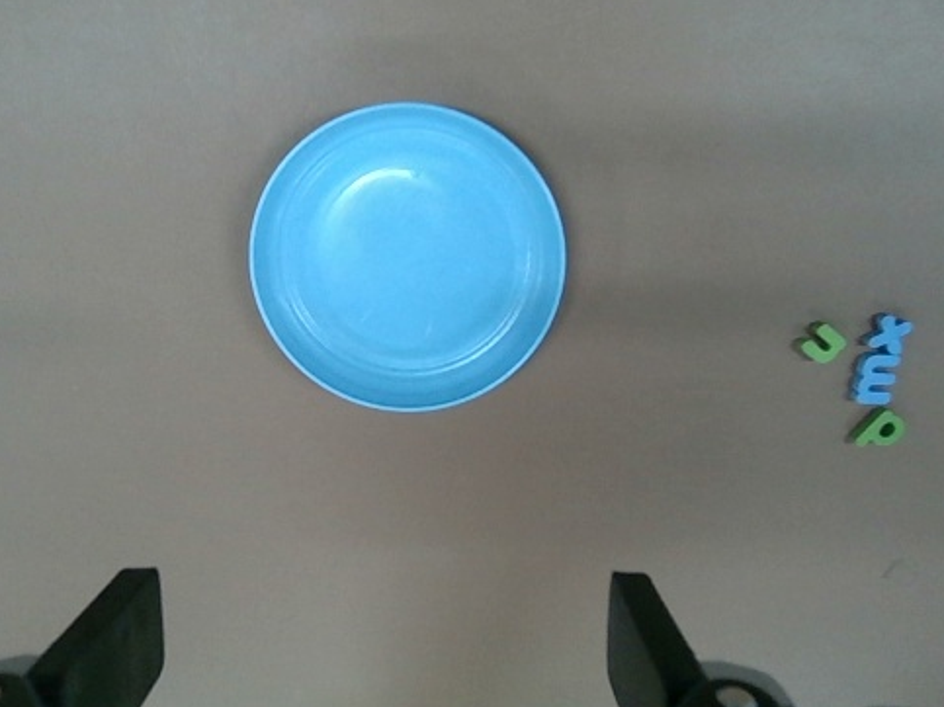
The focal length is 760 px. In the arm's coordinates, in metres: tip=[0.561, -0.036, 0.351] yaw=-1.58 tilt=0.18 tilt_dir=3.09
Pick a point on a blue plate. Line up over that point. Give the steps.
Blue plate: at (409, 256)
Spot straight below the gripper: (420, 283)
Offset right in the image ≈ -0.006 m
Offset up in the image ≈ 0.018 m
Image right, in the arm's axes = (cos(yaw), sin(yaw)) = (cos(-1.58), sin(-1.58)) = (-0.009, -1.000)
Image up, in the arm's axes = (-sin(yaw), cos(yaw)) = (1.000, -0.009)
Move = offset right × image right + offset up × image up = -0.006 × (-0.009, -1.000) + 0.018 × (1.000, -0.009) = (0.018, 0.006) m
New position = tip + move = (0.561, -0.036) + (0.018, 0.006) = (0.579, -0.030) m
Length of the move = √(0.018² + 0.006²) = 0.019 m
Lined up already (within 0.02 m)? 0.019 < 0.02, so yes
